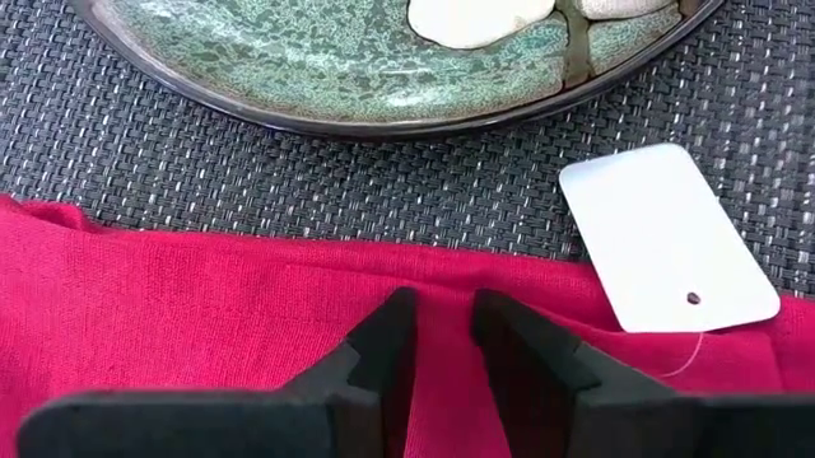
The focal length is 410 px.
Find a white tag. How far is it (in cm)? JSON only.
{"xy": [669, 235], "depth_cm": 10.4}
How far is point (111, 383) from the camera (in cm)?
10.3
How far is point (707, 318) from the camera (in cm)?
9.9
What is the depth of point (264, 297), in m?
0.104
